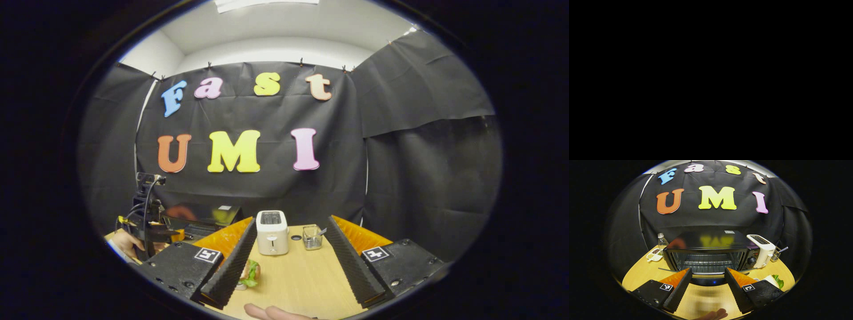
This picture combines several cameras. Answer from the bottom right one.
Q: Range to the surface at 698,203 (centimeters)? Use a full sentence.
A: The distance between the lens and the surface at 698,203 is 52 cm.
Q: Let me know the depth of the surface at 729,267. (Unit: centimeters) Use a full sentence.
A: Looking through the camera, the surface at 729,267 is about 30 cm away.
Q: Assess if the open oven near 709,257 is at a larger distance from the camera than the surface at 689,250. Reply YES or NO.
A: YES
